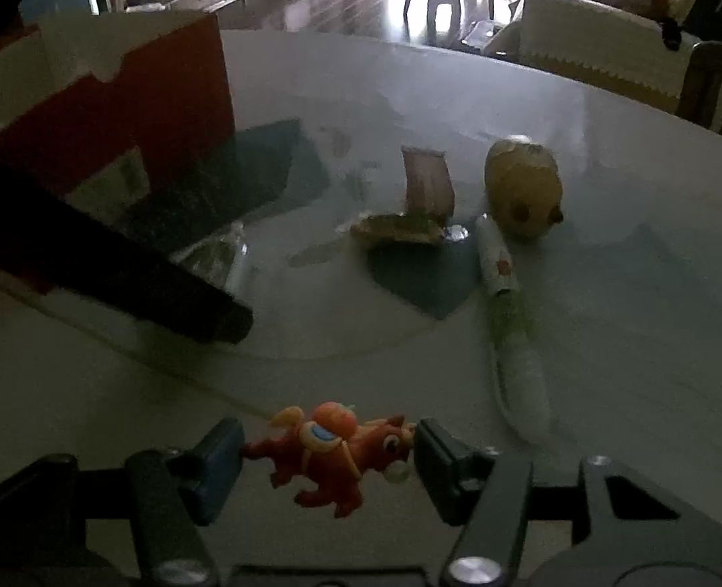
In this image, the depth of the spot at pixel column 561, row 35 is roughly 153 centimeters.
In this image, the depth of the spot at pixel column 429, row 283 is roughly 27 centimeters.
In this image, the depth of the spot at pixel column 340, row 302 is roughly 26 centimeters.
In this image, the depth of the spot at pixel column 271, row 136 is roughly 38 centimeters.
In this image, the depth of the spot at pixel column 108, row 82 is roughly 26 centimeters.
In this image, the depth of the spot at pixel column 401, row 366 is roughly 24 centimeters.
